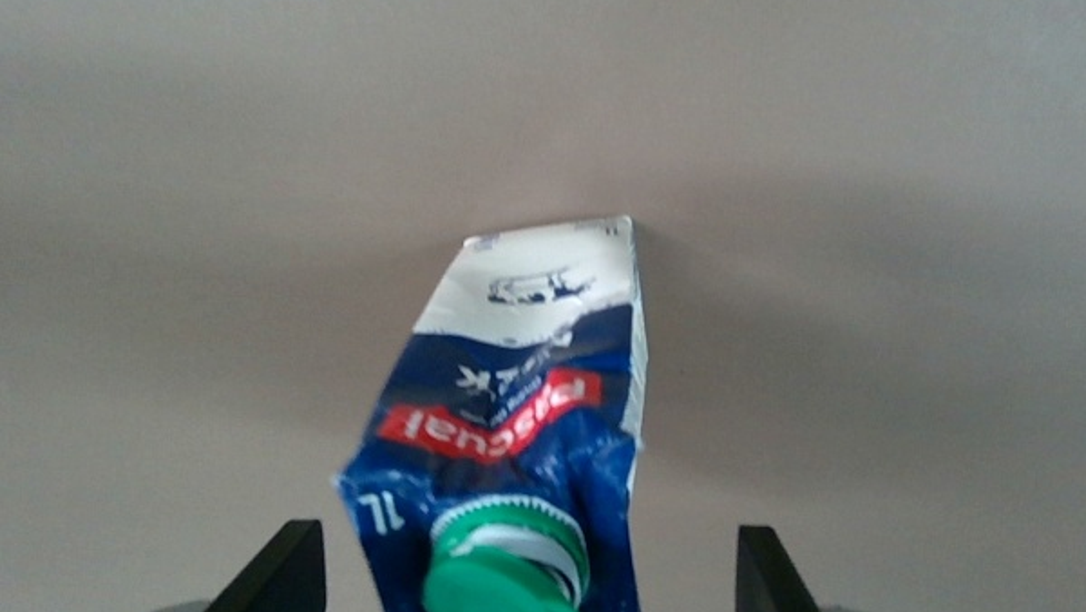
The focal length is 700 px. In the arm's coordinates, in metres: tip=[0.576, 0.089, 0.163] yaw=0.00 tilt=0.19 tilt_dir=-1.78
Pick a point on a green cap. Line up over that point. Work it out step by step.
Green cap: pixel (513, 592)
Going straight down, the gripper lands at: (537, 542)
Offset right in the picture ≈ -0.001 m
Offset up in the picture ≈ 0.014 m (measured parallel to the ground, though from here the point appears below the landing spot)
Picture right, in the arm's axes = (cos(yaw), sin(yaw)) = (cos(0.00), sin(0.00)) = (1.000, 0.000)
Picture up, in the arm's axes = (-sin(yaw), cos(yaw)) = (0.000, 1.000)
Move = offset right × picture right + offset up × picture up = -0.001 × (1.000, 0.000) + 0.014 × (0.000, 1.000) = (-0.001, 0.014) m
Target = tip + move = (0.576, 0.089) + (-0.001, 0.014) = (0.575, 0.103) m
Distance to move = √((-0.001)² + 0.014²) = 0.014 m
Lined up before moving (within 0.02 m)? 0.014 < 0.02, so yes
